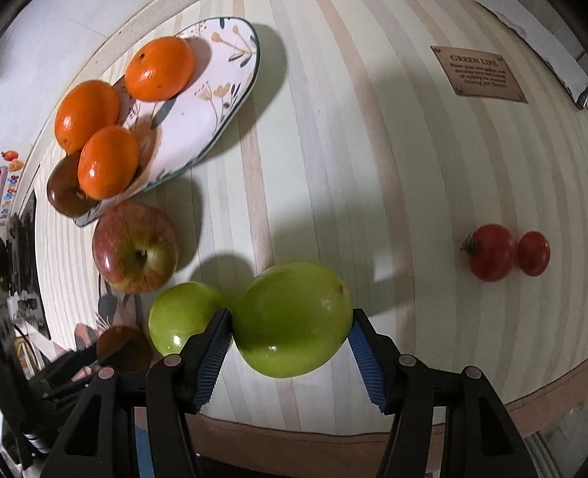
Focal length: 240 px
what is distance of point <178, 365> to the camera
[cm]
6.7cm
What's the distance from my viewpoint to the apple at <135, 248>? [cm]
12.0cm
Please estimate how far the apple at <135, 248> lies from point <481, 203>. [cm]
20.7cm
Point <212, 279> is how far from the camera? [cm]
15.9cm
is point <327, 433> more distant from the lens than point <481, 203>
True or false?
true
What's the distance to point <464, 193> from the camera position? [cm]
11.3cm
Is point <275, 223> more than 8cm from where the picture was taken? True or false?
true
